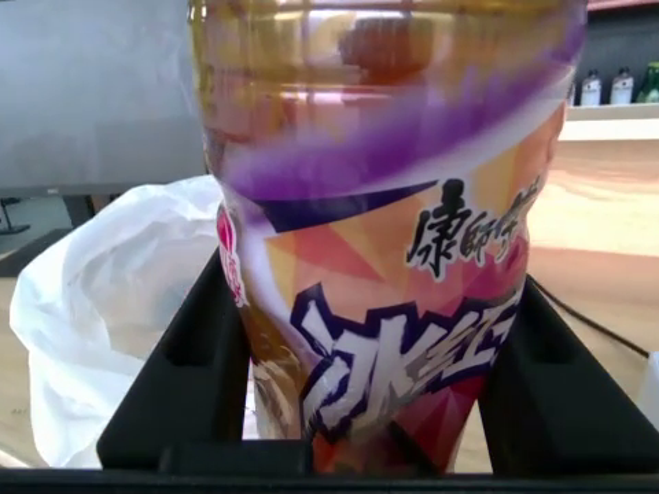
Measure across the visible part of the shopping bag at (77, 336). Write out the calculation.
Physical size ≈ 21.5 cm
Opposite edges: (31, 423), (158, 186)
Size in the image = √((158 − 31)² + (423 − 186)²) = 269 px
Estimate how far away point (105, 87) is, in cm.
63.1
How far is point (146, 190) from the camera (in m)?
0.411
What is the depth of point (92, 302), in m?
0.402
